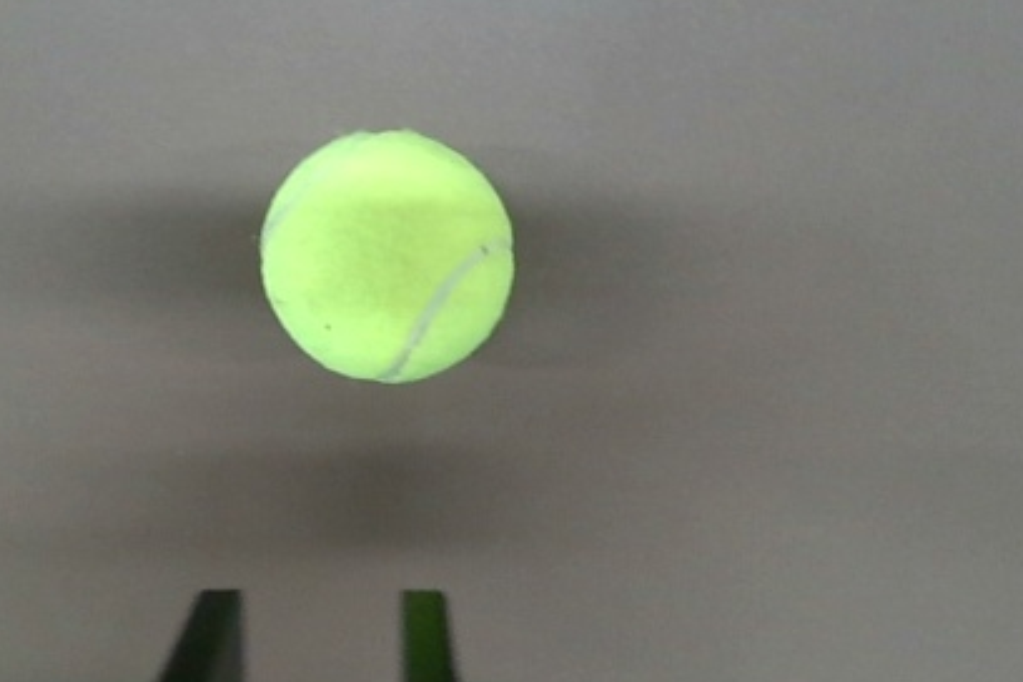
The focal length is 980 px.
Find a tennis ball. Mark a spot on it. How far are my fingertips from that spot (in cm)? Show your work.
Where the fingertips would meet: pixel (317, 646), depth: about 16.4 cm
Tennis ball: pixel (384, 241), depth: about 23.4 cm
Ahead = object depth - fingertip depth = 23.4 - 16.4 = 7.0 cm
Right of the fingertips: about 1.2 cm
Down from the fingertips: about -7.1 cm
Distance = sqrt(ahead^2 + right^2 + down^2) = sqrt(7.0^2 + 1.2^2 + (-7.1)^2) = 10.0 cm
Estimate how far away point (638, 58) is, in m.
0.272
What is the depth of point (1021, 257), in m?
0.283
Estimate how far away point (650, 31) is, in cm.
27.0
